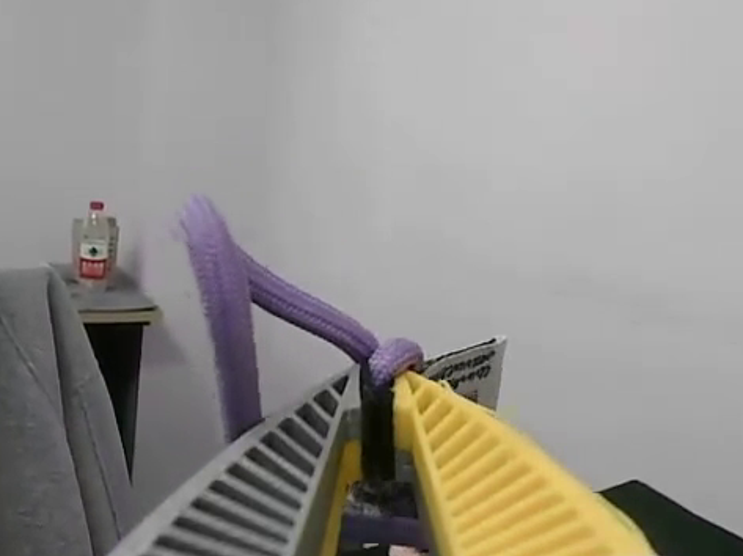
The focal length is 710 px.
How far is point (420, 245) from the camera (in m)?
1.169
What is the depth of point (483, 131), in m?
1.062
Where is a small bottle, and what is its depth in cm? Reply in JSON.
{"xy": [95, 239], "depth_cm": 182.6}
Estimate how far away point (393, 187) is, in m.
1.219
